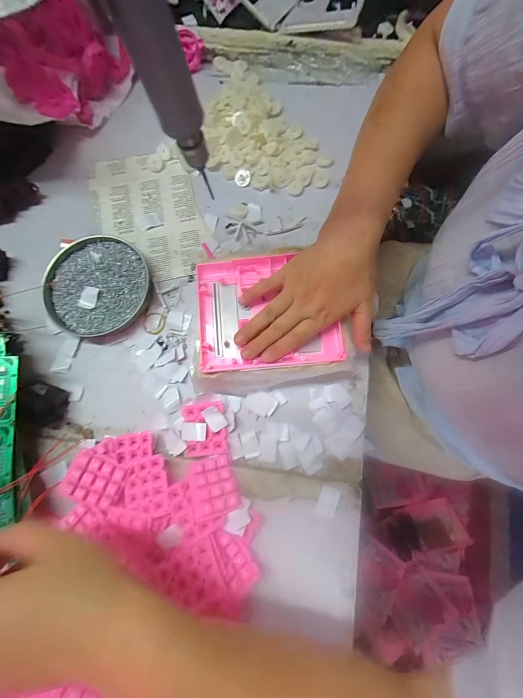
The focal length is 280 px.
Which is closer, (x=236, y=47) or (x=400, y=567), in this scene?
(x=236, y=47)

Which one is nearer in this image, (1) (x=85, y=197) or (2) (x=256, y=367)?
(2) (x=256, y=367)

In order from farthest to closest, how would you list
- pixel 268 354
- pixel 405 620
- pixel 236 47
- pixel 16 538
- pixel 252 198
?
pixel 405 620, pixel 236 47, pixel 252 198, pixel 268 354, pixel 16 538

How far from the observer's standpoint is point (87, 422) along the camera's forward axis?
0.352 m

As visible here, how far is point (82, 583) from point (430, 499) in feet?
3.213

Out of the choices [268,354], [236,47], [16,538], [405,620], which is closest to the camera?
[16,538]

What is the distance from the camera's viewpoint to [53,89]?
38.6 centimetres

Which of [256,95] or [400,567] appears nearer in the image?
[256,95]

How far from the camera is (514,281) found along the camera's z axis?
0.190 metres

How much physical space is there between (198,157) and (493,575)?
1.160 m

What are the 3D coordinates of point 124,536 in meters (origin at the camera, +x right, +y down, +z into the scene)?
(-0.135, 0.186, 0.282)

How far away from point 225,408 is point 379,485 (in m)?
0.784

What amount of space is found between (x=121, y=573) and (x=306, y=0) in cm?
80.5

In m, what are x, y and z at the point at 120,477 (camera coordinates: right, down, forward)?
(-0.153, 0.139, 0.309)

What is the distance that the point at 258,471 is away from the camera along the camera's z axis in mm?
329

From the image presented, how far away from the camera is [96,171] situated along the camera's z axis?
0.427 m

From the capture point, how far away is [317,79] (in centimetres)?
44.6

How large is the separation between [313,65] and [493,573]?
1226 millimetres

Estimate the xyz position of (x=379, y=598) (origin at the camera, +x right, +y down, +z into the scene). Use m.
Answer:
(0.327, 0.692, 0.790)

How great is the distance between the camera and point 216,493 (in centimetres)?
30.8

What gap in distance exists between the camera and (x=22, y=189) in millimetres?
407

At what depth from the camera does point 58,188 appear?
1.377ft

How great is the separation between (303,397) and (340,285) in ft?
0.459
